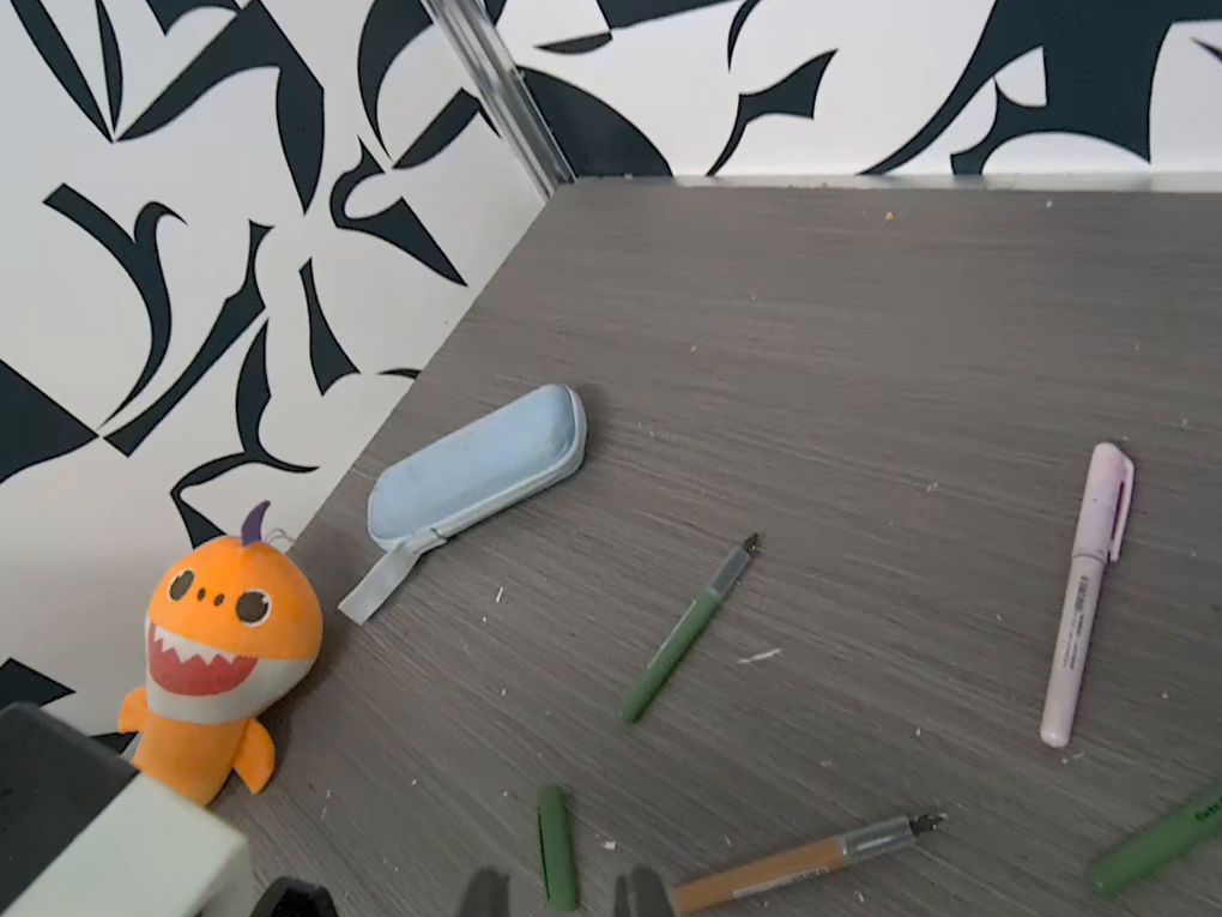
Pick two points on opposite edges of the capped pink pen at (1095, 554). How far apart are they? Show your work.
True size ≈ 13.7 cm
Opposite edges: (1057, 748), (1117, 446)
Size in the image = sqrt((1117 - 1057)^2 + (748 - 446)^2) = 308 px
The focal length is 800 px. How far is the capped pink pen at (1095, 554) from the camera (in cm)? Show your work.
Distance from the camera = focal length * true size / size in the image = 800 * 13.7 / 308 = 35.6 cm
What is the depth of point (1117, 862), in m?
0.298
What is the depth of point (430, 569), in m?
0.592
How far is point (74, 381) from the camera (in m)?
0.619
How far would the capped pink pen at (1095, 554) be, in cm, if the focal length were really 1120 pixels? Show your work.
Distance from the camera = focal length * true size / size in the image = 1120 * 13.7 / 308 = 49.8 cm
